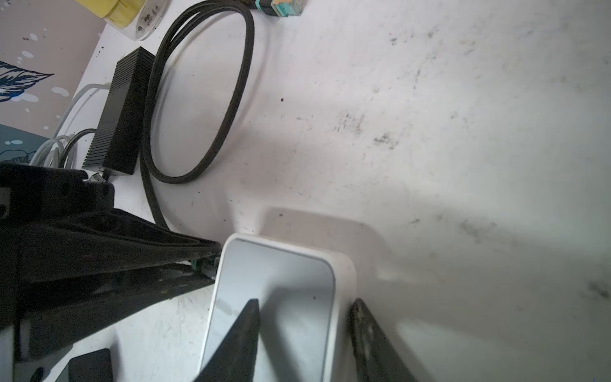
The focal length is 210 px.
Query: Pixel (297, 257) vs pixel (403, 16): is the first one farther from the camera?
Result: no
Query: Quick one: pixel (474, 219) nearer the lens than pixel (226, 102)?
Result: yes
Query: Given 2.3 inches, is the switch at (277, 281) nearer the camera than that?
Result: no
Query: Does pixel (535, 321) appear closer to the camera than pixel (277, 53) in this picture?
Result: yes
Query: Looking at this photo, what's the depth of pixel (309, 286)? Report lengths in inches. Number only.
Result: 3.4
